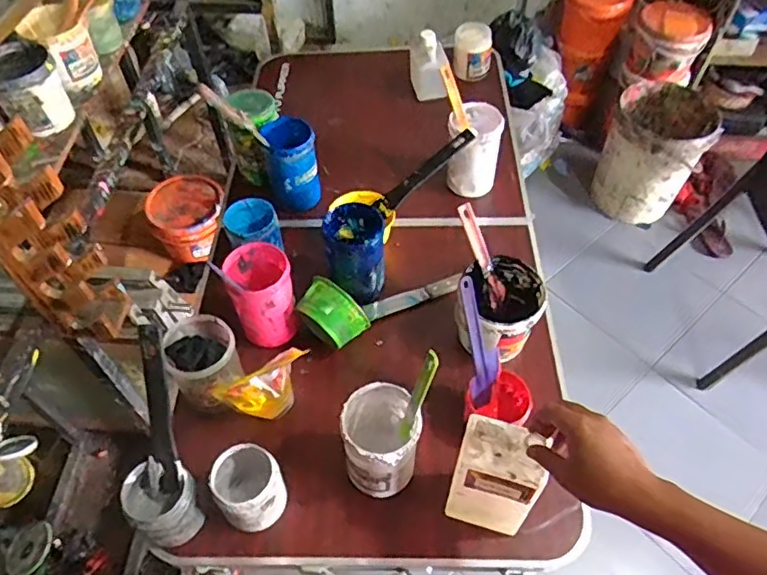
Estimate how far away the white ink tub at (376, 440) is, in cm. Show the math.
Edges: (380, 381), (380, 498)
Physical size ~ 15.3 cm
Size in the image = 498 - 381 = 117 px
Focal length ~ 580 px
Depth = focal length * physical size / size in the image = 580 * 15.3 / 117 = 75.8 cm
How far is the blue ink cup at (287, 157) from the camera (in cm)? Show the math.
Edges: (284, 115), (301, 212)
Physical size ~ 18.3 cm
Size in the image = sqrt((301 - 284)**2 + (212 - 115)**2) = 98 px
Depth = focal length * physical size / size in the image = 580 * 18.3 / 98 = 108.3 cm
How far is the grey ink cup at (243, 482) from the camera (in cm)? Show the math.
Edges: (247, 442), (247, 532)
Physical size ~ 11.5 cm
Size in the image = 532 - 442 = 90 px
Depth = focal length * physical size / size in the image = 580 * 11.5 / 90 = 74.1 cm
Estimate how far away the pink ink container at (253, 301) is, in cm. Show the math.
Edges: (247, 243), (284, 344)
Physical size ~ 16.6 cm
Size in the image = sqrt((284 - 247)**2 + (344 - 243)**2) = 108 px
Depth = focal length * physical size / size in the image = 580 * 16.6 / 108 = 89.1 cm
